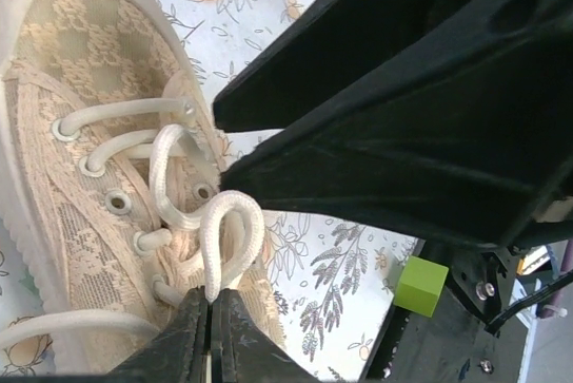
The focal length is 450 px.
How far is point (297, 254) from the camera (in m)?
0.263
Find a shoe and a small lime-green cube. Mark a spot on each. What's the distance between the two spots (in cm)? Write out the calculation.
Shoe: at (87, 123), depth ≈ 15.1 cm
Small lime-green cube: at (419, 287), depth ≈ 28.5 cm
Gap in the image plane ≈ 18.2 cm
Depth gap = 28.5 - 15.1 = 13.4 cm
Total distance = sqrt(gap in the image plane^2 + depth gap^2) = sqrt(18.2^2 + 13.4^2) = 22.6 cm
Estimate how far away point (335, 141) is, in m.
0.113
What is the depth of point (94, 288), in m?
0.135
